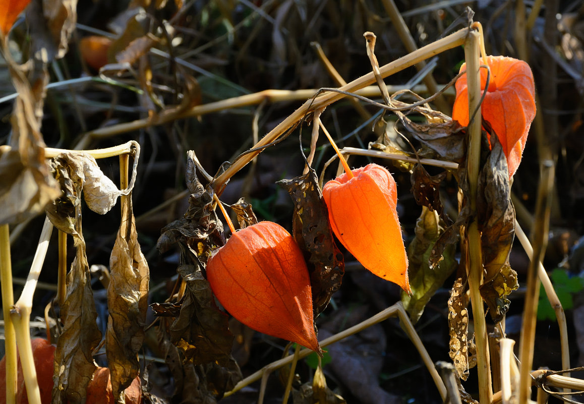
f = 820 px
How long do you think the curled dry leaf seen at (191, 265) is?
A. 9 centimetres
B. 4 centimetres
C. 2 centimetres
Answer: A. 9 centimetres
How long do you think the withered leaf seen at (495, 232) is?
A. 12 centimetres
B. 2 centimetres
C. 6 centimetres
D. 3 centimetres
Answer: C. 6 centimetres
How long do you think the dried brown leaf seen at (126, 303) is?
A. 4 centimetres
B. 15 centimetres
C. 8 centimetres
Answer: C. 8 centimetres
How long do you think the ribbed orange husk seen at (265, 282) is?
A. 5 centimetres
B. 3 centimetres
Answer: A. 5 centimetres
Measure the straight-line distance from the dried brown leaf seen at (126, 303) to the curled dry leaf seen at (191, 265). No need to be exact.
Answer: 3 centimetres
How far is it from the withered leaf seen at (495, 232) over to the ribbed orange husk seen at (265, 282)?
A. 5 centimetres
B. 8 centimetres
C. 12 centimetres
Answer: B. 8 centimetres
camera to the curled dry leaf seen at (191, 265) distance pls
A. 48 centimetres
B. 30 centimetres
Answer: B. 30 centimetres
